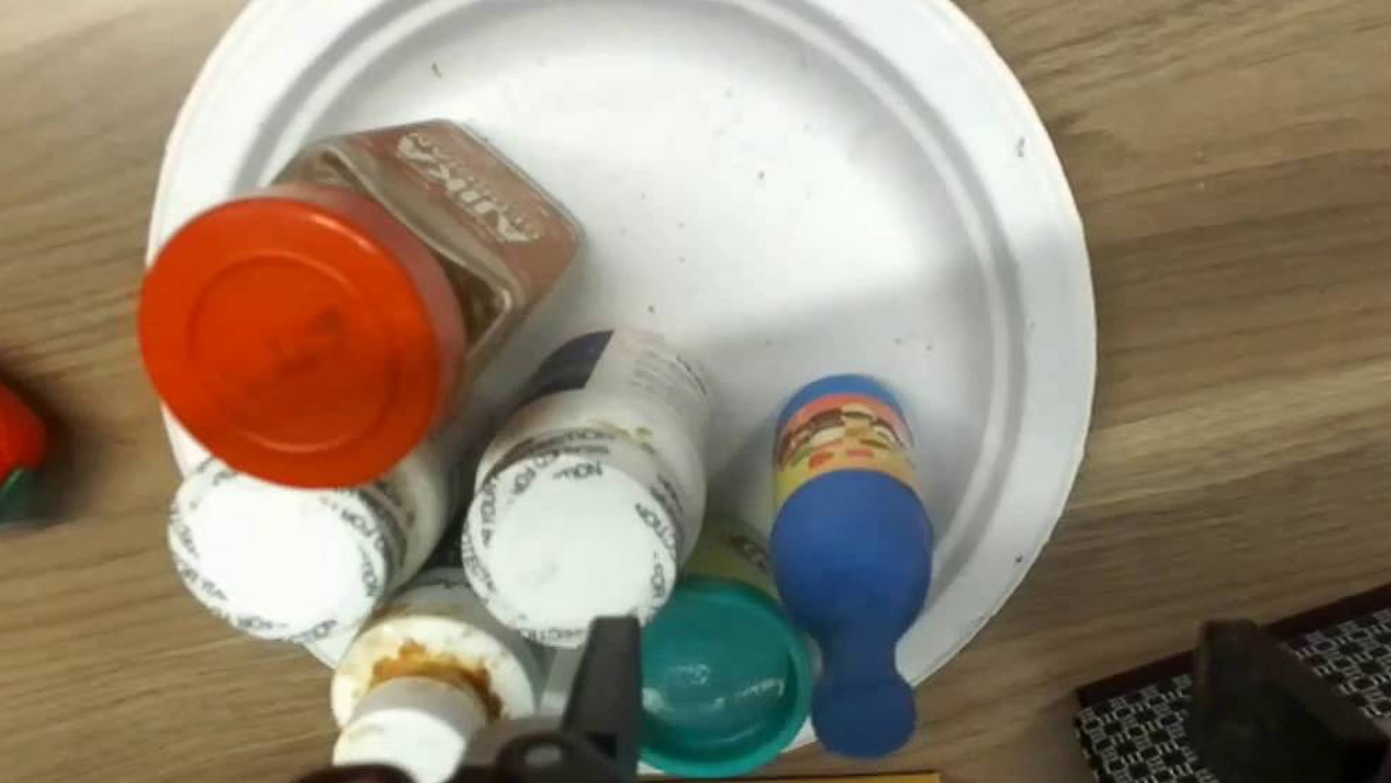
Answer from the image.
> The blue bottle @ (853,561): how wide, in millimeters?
30 millimeters
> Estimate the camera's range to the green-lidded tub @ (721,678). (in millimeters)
230 millimeters
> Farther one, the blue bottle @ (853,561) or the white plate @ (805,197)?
the white plate
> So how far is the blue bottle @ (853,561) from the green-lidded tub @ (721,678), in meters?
0.058 meters
